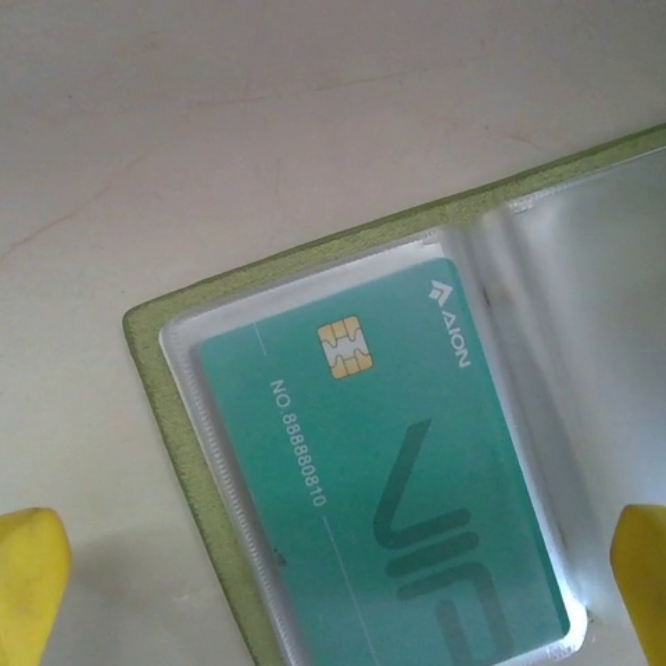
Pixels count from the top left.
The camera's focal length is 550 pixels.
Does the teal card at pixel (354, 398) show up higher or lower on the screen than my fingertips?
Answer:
higher
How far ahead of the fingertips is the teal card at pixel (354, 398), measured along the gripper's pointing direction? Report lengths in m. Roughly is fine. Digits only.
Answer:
0.03
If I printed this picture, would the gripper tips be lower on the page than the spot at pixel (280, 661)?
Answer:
no
